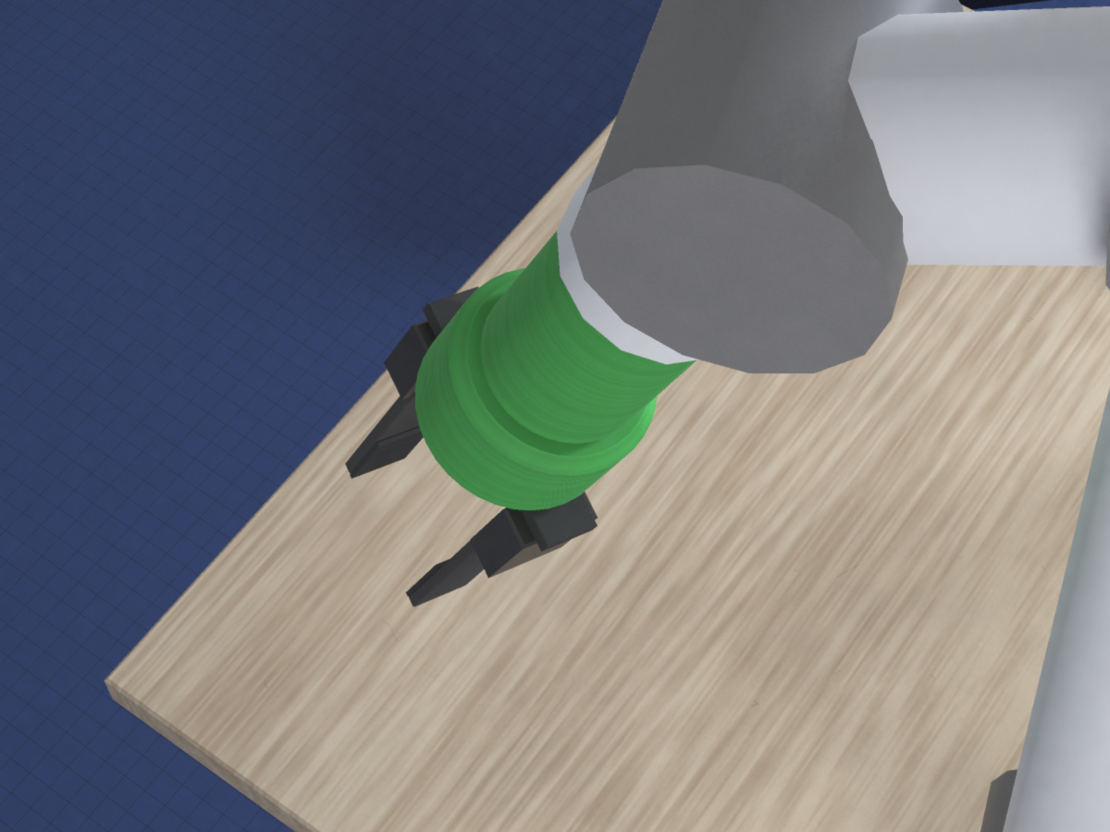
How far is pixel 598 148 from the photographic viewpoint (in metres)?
1.28

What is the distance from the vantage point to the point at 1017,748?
106.7 cm

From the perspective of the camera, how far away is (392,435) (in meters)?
0.71

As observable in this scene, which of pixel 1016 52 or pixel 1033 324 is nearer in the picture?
pixel 1016 52

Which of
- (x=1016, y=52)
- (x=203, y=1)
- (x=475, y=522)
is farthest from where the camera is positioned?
(x=203, y=1)

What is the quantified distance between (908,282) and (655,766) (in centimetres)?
36.1

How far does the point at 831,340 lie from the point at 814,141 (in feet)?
0.18

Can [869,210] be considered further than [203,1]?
No

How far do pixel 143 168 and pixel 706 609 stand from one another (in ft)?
4.86

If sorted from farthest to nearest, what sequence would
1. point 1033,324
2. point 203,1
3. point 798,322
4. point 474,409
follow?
point 203,1 → point 1033,324 → point 474,409 → point 798,322

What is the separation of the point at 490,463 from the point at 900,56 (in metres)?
0.21

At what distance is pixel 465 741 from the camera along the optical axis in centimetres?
106.9

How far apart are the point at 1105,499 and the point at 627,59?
2007 millimetres

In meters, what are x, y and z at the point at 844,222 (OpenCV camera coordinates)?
(0.063, -0.042, 0.427)

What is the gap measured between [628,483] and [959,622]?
20.5 centimetres

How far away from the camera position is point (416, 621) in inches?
43.57

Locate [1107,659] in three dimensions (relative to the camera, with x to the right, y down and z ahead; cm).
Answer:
(16.9, 7.5, 60.3)

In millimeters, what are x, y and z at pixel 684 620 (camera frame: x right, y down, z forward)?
(73, 115, 1107)

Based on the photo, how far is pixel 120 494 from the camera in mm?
2167

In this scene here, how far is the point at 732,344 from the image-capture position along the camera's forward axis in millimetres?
479

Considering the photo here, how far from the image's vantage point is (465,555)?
2.214 feet

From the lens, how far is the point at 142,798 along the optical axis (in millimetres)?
1983
